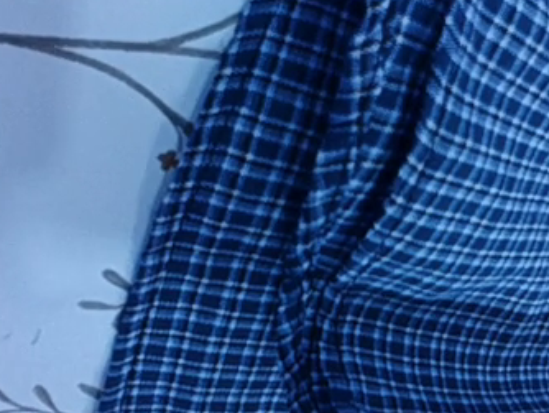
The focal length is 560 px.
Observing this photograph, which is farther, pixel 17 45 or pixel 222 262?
pixel 222 262

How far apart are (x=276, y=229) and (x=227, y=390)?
0.135ft

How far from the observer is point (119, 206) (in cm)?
10.3

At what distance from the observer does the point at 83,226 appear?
0.335 ft

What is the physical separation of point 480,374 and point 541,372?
2.8cm

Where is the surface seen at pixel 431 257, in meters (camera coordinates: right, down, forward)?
(0.033, 0.011, 0.116)

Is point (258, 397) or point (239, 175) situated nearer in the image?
point (239, 175)

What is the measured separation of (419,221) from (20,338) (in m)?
0.085

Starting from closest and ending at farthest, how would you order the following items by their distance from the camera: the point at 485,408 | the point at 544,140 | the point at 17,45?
1. the point at 17,45
2. the point at 544,140
3. the point at 485,408

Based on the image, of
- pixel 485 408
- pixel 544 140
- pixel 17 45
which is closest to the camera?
pixel 17 45

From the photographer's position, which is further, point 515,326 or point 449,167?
point 515,326

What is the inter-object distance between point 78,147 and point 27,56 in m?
0.018

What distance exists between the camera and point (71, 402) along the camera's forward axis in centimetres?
11.8

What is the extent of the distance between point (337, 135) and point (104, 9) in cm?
4.5

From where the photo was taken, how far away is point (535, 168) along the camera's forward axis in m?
0.111

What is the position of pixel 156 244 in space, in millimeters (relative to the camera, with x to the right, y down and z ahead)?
(-23, 7, 106)

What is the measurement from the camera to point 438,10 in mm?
84

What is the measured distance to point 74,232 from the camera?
0.102m

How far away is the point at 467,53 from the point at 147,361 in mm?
88

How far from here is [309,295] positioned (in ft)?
0.373

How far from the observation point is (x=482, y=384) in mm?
135

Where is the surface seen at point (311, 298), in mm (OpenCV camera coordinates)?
(7, 19, 114)

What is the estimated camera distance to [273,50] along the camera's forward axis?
0.095 m
